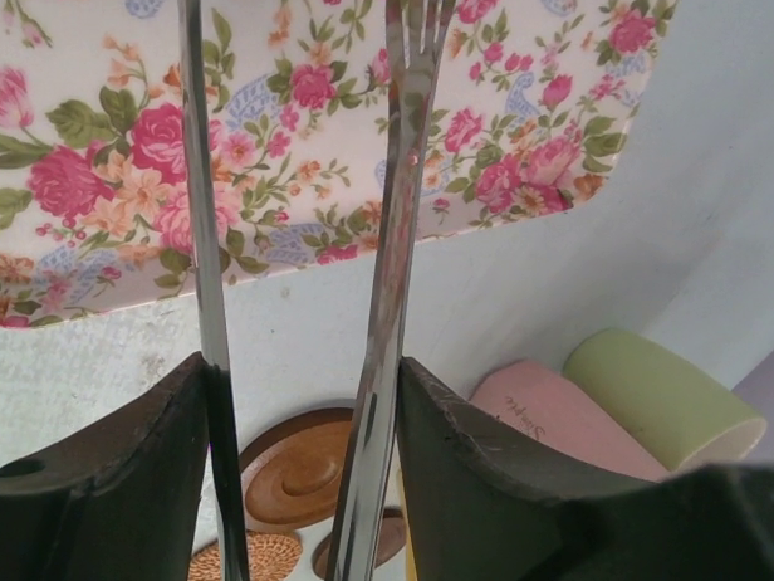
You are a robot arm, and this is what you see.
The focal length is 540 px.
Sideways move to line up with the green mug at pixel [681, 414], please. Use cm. 23 cm right.
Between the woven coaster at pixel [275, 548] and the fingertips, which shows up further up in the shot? The fingertips.
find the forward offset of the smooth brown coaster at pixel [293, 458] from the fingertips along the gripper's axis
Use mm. 55 mm.
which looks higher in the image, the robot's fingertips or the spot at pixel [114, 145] The spot at pixel [114, 145].
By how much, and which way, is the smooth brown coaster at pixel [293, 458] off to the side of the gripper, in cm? 1 cm left.
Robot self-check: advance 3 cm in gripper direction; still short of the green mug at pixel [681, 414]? Yes.
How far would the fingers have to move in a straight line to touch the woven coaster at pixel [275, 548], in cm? 30 cm.
